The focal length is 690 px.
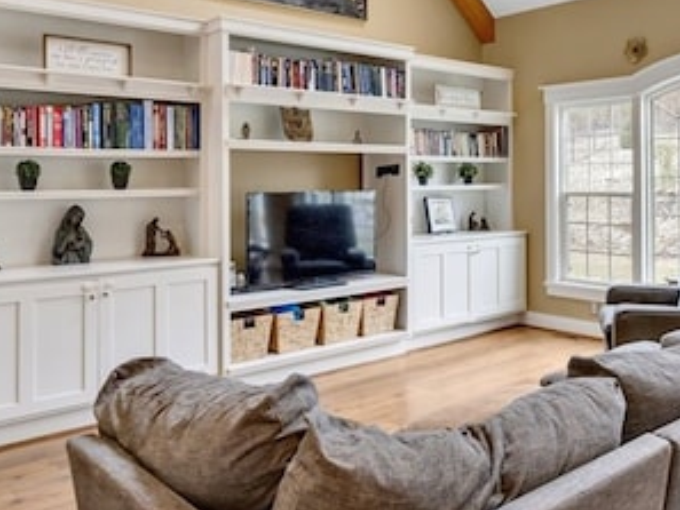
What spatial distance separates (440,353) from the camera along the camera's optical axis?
17.2 feet

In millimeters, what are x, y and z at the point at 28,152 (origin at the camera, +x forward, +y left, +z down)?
(3864, 1618, -567)

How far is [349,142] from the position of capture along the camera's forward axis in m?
5.25

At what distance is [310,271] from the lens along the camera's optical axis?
479 centimetres

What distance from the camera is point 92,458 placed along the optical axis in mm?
1728

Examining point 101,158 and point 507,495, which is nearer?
point 507,495

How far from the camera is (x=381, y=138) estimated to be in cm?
527

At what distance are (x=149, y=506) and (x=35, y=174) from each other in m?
2.99

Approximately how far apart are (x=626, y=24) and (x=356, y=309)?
10.0ft

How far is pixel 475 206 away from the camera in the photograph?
6.26 m

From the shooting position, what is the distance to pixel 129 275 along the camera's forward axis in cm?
400

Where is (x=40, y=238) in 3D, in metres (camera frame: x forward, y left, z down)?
(4.21, 1.67, -0.12)

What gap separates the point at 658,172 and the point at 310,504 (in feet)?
15.3

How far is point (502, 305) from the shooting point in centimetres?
587

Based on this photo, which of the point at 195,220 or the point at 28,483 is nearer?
the point at 28,483

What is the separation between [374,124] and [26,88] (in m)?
2.39

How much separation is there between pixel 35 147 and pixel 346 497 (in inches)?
128

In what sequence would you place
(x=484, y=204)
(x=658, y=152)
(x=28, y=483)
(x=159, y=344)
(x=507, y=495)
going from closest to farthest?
(x=507, y=495), (x=28, y=483), (x=159, y=344), (x=658, y=152), (x=484, y=204)

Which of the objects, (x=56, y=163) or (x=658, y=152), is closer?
(x=56, y=163)

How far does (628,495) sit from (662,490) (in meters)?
0.19

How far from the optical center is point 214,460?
1.45 meters

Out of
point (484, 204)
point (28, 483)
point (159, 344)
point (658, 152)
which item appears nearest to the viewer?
point (28, 483)

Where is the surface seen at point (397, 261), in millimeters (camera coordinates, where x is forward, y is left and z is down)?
(5240, -452, 35)
